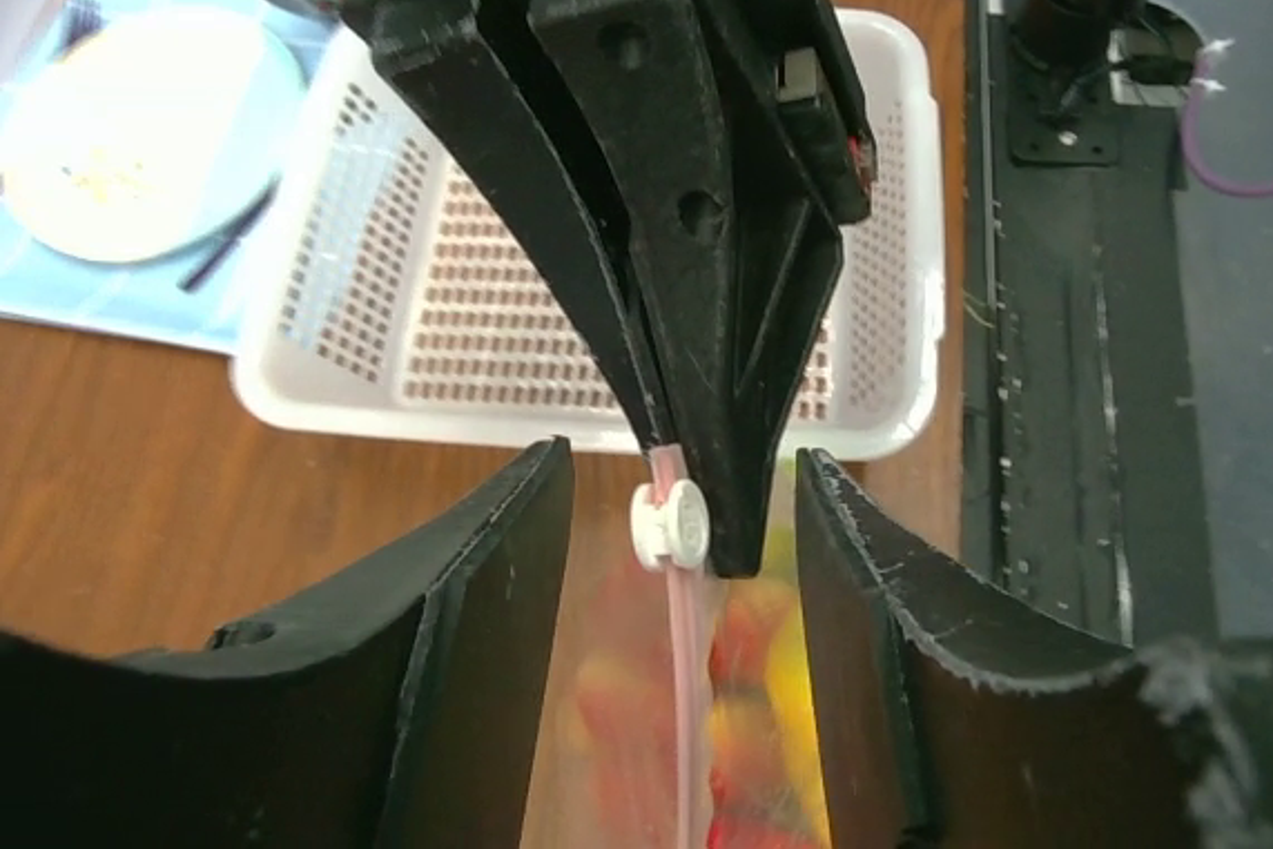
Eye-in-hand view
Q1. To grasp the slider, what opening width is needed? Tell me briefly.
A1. Maybe 1.4 cm.

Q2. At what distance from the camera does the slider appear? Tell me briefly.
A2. About 15.3 cm from the camera.

